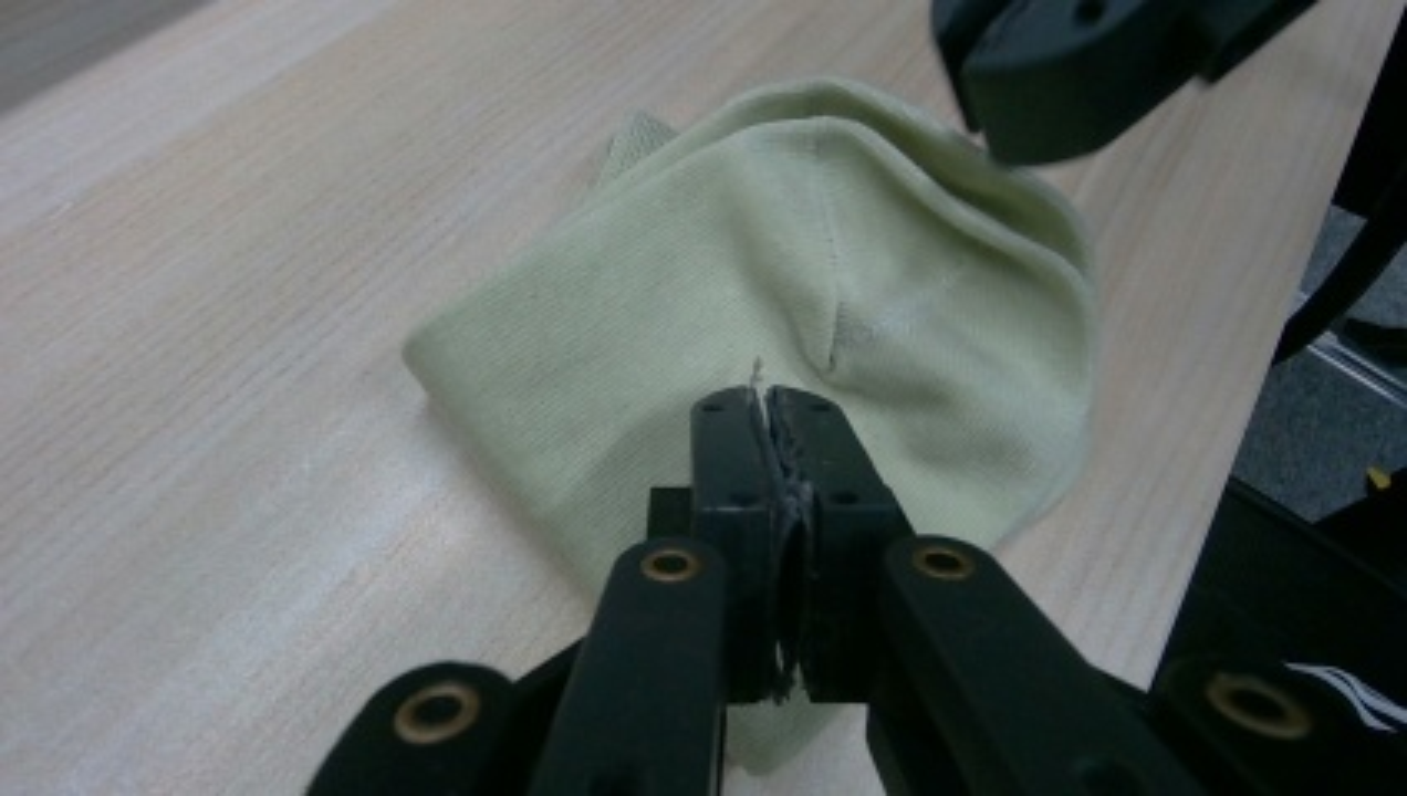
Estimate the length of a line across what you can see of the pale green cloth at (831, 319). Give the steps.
Actual span ≈ 9.9 cm
Opposite edges: (413, 365), (1090, 291)
Span in the image = √((1090 − 413)² + (365 − 291)²) = 681 px
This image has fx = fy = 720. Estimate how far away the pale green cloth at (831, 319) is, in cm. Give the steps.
Depth = focal length × actual span ÷ span in the image = 720 × 9.9 ÷ 681 = 10.5 cm
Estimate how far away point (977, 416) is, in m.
0.106
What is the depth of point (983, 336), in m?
0.109
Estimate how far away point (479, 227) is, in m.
0.132
